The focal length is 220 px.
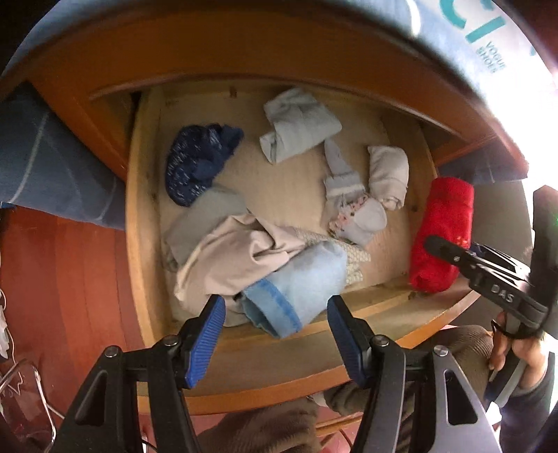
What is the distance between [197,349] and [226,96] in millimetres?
298

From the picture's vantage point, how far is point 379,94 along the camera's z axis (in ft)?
0.421

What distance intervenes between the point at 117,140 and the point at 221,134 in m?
0.104

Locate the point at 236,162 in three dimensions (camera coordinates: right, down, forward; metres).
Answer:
(-0.047, -0.092, 0.243)

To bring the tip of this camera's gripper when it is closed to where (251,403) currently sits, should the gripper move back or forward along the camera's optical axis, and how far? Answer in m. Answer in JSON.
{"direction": "back", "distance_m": 0.033}

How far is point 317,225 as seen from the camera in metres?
0.260

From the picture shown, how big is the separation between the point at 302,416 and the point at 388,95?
1.332ft

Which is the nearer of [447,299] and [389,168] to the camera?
[447,299]

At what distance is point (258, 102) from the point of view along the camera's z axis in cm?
25.6

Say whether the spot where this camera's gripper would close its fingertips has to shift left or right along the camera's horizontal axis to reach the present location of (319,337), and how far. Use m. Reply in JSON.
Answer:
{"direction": "right", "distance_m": 0.037}

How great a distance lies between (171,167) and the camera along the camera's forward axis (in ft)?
0.634

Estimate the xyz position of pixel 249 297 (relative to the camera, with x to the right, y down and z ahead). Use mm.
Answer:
(-20, 44, 157)

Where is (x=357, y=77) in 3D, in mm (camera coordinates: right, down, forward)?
(58, -114, 111)

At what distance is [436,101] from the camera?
121 mm

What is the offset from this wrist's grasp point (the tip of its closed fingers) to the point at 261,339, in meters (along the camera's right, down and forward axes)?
(-0.012, 0.049, 0.034)

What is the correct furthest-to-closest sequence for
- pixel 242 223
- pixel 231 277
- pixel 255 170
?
pixel 255 170 > pixel 242 223 > pixel 231 277

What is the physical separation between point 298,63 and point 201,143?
12.5 centimetres

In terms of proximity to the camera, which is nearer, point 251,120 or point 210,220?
point 210,220

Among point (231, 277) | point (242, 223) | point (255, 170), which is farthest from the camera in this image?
point (255, 170)

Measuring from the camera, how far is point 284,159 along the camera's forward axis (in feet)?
0.844

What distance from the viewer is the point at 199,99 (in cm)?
23.4

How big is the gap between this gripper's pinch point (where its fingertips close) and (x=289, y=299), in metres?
0.029

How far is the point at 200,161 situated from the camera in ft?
0.583

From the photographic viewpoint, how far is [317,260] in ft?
0.595

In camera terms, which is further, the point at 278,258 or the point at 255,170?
the point at 255,170

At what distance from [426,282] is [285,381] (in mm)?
175

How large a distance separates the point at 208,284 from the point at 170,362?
0.088m
